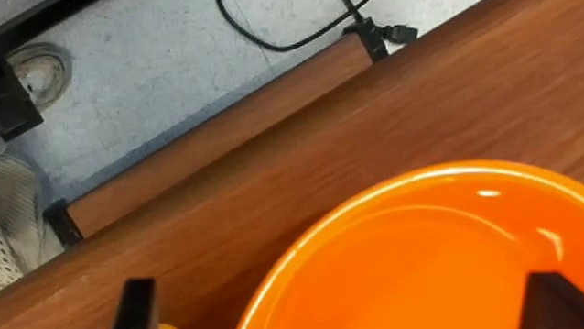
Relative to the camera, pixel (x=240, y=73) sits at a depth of 943 millimetres.
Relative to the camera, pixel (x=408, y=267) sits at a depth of 246 millimetres.
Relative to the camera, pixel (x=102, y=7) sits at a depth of 891 millimetres.
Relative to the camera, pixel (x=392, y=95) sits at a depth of 237 millimetres.
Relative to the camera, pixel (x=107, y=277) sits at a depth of 217 millimetres.
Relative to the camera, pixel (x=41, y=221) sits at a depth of 860 millimetres.
